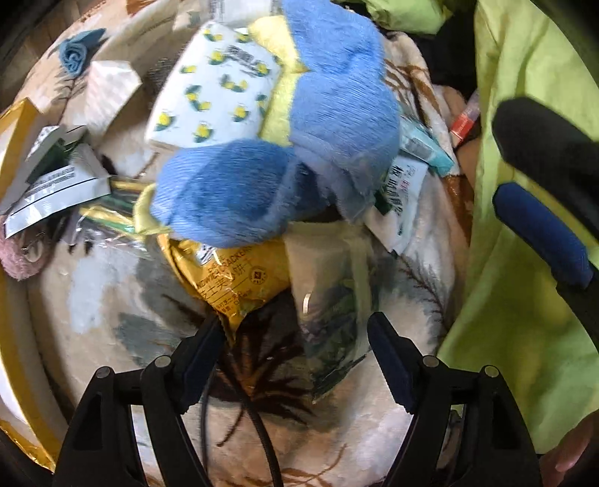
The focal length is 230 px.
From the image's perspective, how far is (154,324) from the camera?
10.3 cm

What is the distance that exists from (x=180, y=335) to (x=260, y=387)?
0.179 ft

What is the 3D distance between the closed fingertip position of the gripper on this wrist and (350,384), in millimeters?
65

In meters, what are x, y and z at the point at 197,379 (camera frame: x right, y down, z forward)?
(-0.036, 0.046, 0.070)

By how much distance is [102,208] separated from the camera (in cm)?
9.9

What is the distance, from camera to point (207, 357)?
0.267 feet

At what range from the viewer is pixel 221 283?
0.325ft

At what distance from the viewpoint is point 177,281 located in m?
0.109

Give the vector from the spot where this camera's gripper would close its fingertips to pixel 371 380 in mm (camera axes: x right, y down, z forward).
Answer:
(52, 54, 7)

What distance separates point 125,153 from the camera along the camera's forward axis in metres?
0.103

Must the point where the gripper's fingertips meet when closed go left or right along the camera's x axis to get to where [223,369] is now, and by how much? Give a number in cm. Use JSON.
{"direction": "left", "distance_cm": 4.1}

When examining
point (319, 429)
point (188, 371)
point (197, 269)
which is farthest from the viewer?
point (319, 429)

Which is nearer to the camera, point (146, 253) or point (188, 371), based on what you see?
point (188, 371)

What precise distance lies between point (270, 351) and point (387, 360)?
2.65 inches

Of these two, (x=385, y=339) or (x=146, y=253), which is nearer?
(x=385, y=339)

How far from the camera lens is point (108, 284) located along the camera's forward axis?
0.098m

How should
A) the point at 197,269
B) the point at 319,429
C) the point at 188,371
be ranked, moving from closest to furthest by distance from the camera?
1. the point at 188,371
2. the point at 197,269
3. the point at 319,429

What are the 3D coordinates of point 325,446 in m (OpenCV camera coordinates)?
(0.021, 0.142, 0.125)

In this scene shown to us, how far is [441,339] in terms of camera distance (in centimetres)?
15.4

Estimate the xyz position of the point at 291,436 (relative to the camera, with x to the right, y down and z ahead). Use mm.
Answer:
(-4, 124, 120)

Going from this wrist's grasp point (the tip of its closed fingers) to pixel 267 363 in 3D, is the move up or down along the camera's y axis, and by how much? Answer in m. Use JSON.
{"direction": "down", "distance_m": 0.028}

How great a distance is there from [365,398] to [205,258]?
141mm

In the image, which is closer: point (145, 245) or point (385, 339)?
point (385, 339)

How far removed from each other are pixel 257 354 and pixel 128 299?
0.080 m

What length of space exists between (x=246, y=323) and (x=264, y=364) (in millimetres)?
27

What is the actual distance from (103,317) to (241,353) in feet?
0.284

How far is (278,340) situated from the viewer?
124 millimetres
